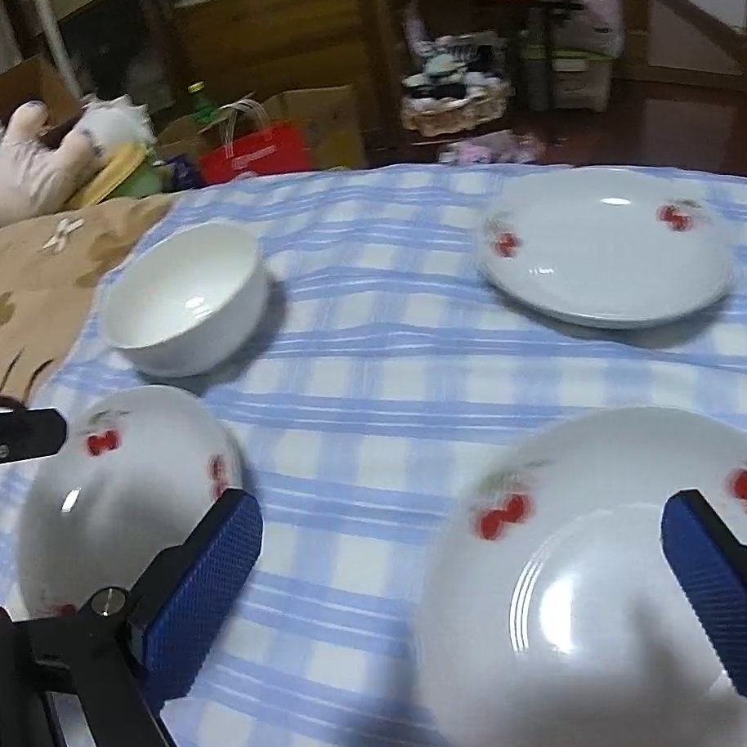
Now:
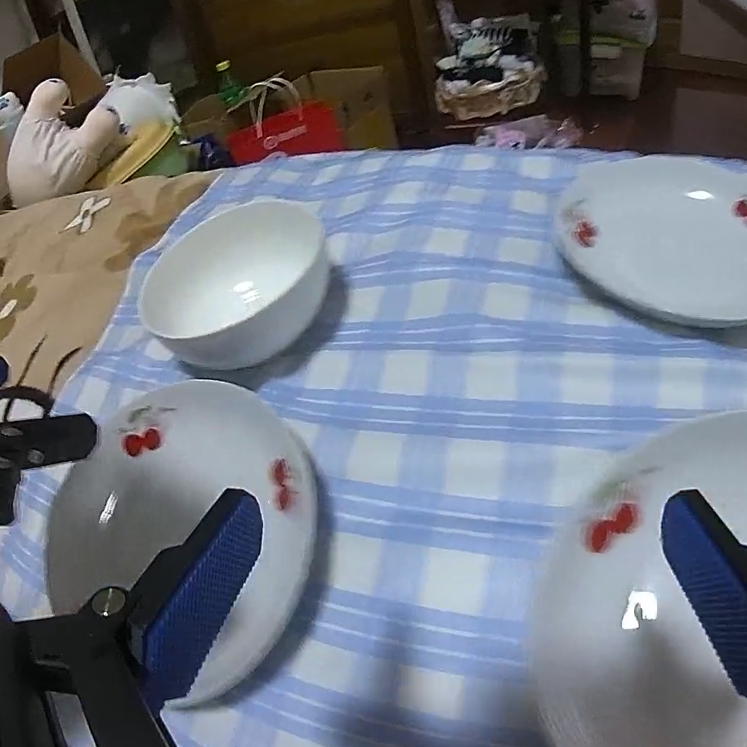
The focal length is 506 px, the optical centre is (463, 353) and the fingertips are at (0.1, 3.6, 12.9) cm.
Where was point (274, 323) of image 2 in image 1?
[216, 333]
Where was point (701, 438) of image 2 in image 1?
[591, 432]
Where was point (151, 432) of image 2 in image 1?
[110, 434]
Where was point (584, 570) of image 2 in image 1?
[475, 558]
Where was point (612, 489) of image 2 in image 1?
[499, 481]
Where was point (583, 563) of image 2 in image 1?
[474, 551]
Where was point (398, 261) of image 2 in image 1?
[333, 276]
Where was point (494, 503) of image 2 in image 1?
[399, 494]
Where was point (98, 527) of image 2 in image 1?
[61, 520]
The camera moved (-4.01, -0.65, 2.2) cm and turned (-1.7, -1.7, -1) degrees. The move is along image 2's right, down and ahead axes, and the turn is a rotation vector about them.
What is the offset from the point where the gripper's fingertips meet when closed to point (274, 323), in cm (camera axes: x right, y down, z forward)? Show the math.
Same point in image 1: (216, 333)
Lens distortion: too large to triangulate
Estimated depth ≈ 27.6 cm
Right of the camera ≈ -10.9 cm
Down from the camera ≈ -1.7 cm
Offset = (right, down, depth) - fingertips = (-10.9, -1.7, 27.6) - (0.1, 3.6, 12.9) = (-11.0, -5.3, 14.7) cm
Between the fingers? no
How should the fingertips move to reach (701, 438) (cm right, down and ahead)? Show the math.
Same point in image 1: (591, 432)
Lens distortion: too large to triangulate
Estimated depth ≈ 20.2 cm
Right of the camera ≈ 10.5 cm
Down from the camera ≈ 3.7 cm
Offset = (right, down, depth) - fingertips = (10.5, 3.7, 20.2) - (0.1, 3.6, 12.9) = (10.4, 0.1, 7.3) cm
Between the fingers? no
